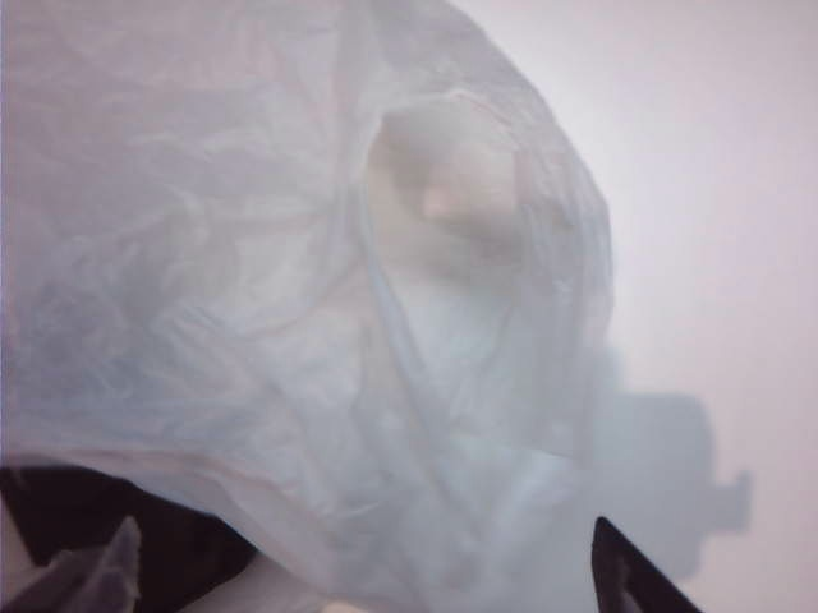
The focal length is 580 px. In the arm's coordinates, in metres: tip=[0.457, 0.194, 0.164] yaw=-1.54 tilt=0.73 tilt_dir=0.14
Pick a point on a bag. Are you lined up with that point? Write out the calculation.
Bag: at (283, 280)
Spot straight below the gripper: (424, 465)
Gap right in the picture ≈ -0.053 m
Gap up in the picture ≈ 0.067 m
Picture right, in the arm's axes = (cos(yaw), sin(yaw)) = (cos(-1.54), sin(-1.54)) = (0.031, -1.000)
Picture up, in the arm's axes = (-sin(yaw), cos(yaw)) = (1.000, 0.031)
Move = gap right × picture right + gap up × picture up = -0.053 × (0.031, -1.000) + 0.067 × (1.000, 0.031) = (0.065, 0.055) m
Goal = tip + move = (0.457, 0.194) + (0.065, 0.055) = (0.522, 0.249) m
Length of the move = √(0.065² + 0.055²) = 0.085 m
Lined up (within 0.02 m)? 0.085 ≥ 0.02, so no
